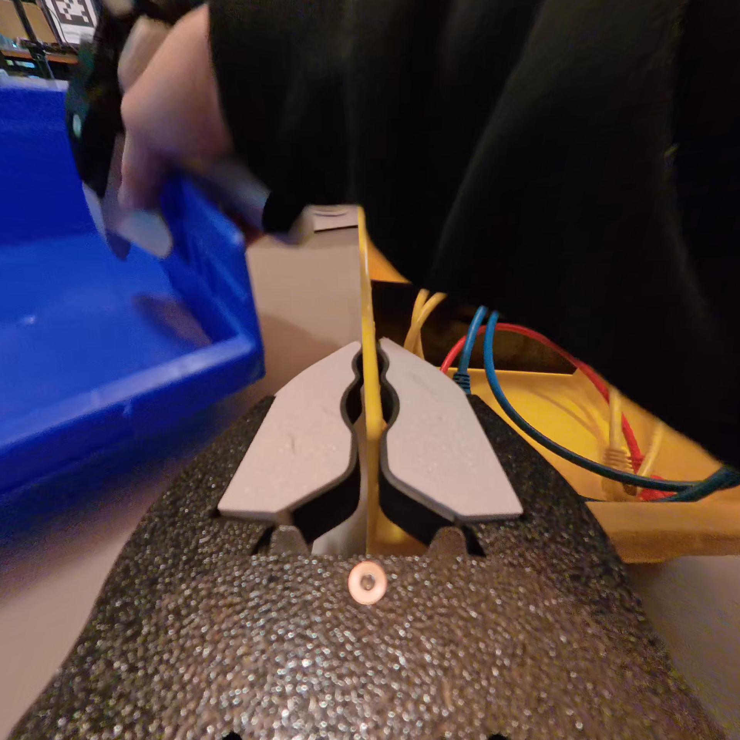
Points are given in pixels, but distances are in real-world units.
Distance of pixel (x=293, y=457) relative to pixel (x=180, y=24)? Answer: The distance separating pixel (x=180, y=24) and pixel (x=293, y=457) is roughly 16.5 cm.
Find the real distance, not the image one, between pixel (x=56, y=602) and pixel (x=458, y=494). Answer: Measured point to point, pixel (x=56, y=602) and pixel (x=458, y=494) are 18.2 cm apart.
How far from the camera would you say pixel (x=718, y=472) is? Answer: Along the camera's viewing axis, pixel (x=718, y=472) is 13.4 cm out.
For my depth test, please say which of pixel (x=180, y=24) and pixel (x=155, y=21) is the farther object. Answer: Between pixel (x=180, y=24) and pixel (x=155, y=21), the one lying at greater depth is pixel (x=155, y=21).
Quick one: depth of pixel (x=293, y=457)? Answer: The camera's distance to pixel (x=293, y=457) comes out to 7.4 cm.
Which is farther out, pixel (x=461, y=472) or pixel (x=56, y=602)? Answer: Of pixel (x=461, y=472) and pixel (x=56, y=602), the camera is farther from pixel (x=56, y=602).
